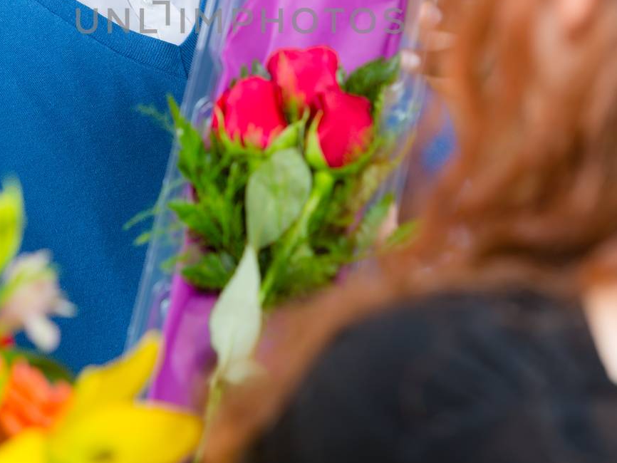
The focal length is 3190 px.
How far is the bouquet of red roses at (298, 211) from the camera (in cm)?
167.7
